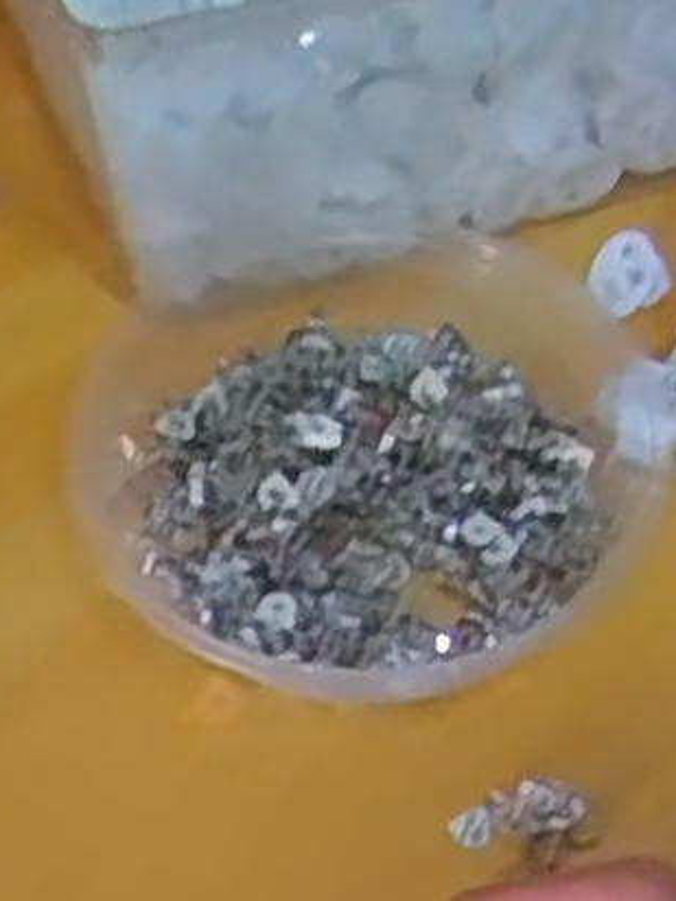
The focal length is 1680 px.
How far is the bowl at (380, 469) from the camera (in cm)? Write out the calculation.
Opposite edges: (70, 438), (675, 438)
Physical size ≈ 20.6 cm
Size in the image = 675 - 70 = 605 px
Distance = focal length * physical size / size in the image = 1680 * 20.6 / 605 = 57.2 cm
